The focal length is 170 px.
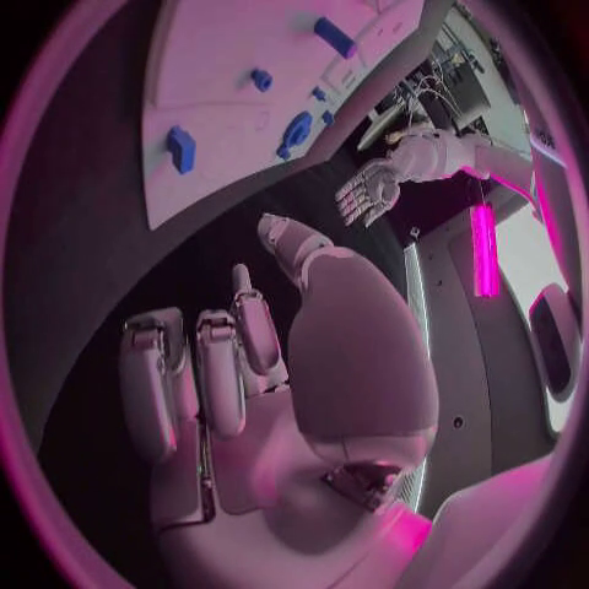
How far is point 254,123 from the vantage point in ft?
0.489

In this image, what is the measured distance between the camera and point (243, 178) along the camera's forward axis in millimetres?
245

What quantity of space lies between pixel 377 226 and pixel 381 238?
168mm

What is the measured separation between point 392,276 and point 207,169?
203.0cm

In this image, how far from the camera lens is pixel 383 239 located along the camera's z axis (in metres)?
1.940

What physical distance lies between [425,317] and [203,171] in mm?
2186

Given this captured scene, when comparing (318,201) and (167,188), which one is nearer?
(167,188)

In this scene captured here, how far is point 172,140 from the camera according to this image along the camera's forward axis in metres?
0.081

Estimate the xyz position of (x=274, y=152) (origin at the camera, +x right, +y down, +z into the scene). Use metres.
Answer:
(-0.025, -0.195, 0.245)

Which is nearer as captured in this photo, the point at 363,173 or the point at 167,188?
the point at 167,188

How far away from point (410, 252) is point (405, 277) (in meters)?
0.765

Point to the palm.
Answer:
(248,460)

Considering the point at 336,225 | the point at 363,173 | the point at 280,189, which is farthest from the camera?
the point at 336,225

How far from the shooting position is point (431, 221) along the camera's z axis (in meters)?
2.264

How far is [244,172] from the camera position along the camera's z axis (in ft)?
0.733

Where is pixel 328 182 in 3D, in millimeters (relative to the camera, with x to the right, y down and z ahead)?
(367, -842, 1398)

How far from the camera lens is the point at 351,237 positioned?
133.0cm

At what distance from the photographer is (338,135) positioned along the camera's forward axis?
0.460m
